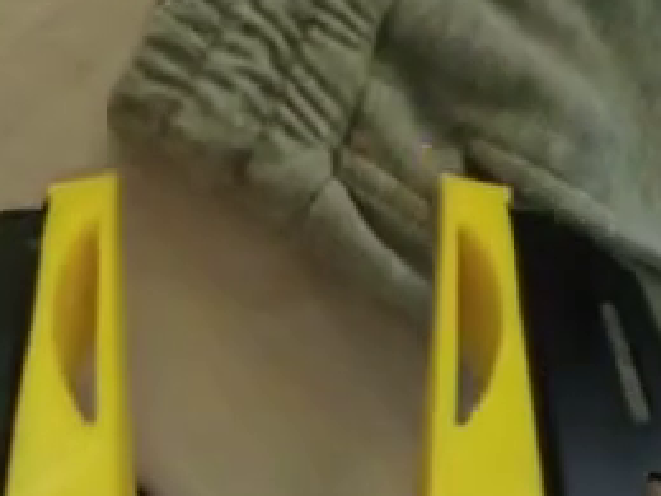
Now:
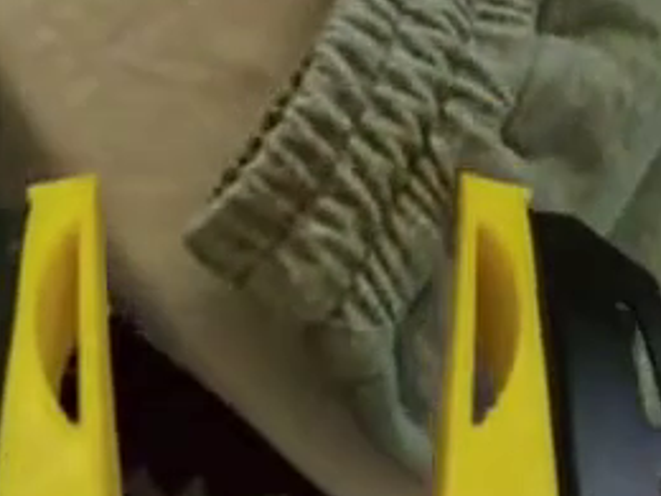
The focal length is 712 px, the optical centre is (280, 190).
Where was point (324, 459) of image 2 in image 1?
out of view
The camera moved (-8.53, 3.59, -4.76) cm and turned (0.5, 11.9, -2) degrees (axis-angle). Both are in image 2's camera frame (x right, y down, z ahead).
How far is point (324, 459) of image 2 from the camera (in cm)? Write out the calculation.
In image 1: out of view, so can't triangulate
Depth ≈ 30.8 cm
